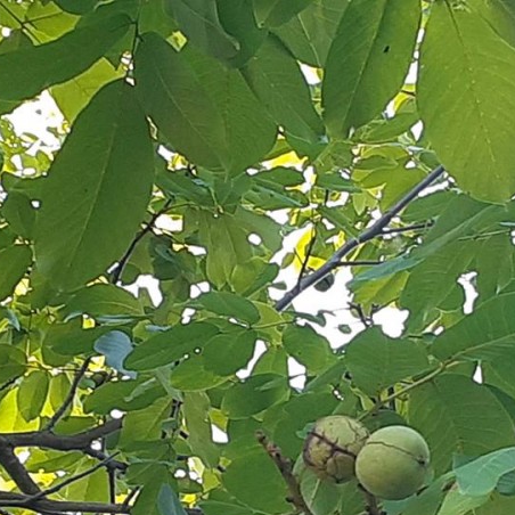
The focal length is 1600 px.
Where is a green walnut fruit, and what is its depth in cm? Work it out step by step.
Pixel: (393, 463)
Endpoints: (367, 490), (419, 434)
Apparent size = √((419 - 367)² + (490 - 434)²) = 76 px
Real size ≈ 4.7 cm
Depth = focal length × real size / apparent size = 1600 × 4.7 / 76 = 98.9 cm
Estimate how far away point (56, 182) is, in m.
1.030
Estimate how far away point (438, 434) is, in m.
1.049
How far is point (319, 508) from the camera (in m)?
1.041
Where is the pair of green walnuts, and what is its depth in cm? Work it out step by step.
Pixel: (368, 456)
Endpoints: (304, 441), (426, 469)
Apparent size = √((426 - 304)² + (469 - 441)²) = 125 px
Real size ≈ 7.7 cm
Depth = focal length × real size / apparent size = 1600 × 7.7 / 125 = 98.6 cm
